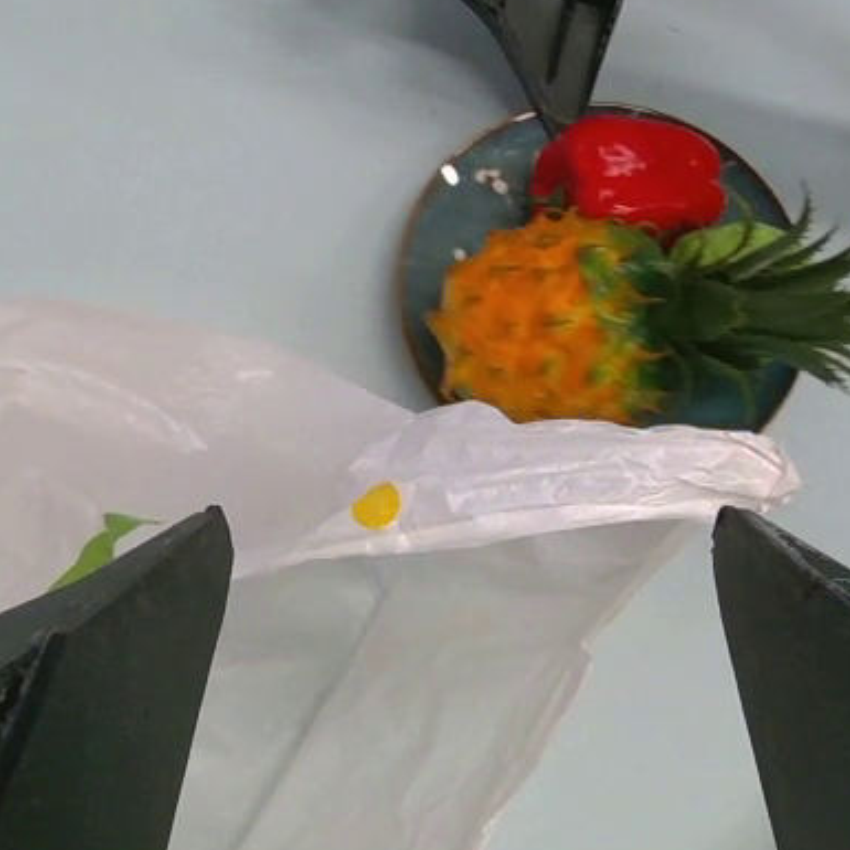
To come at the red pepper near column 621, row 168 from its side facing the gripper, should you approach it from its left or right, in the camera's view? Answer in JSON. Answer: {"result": "left"}
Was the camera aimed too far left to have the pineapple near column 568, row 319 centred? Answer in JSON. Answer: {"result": "yes"}
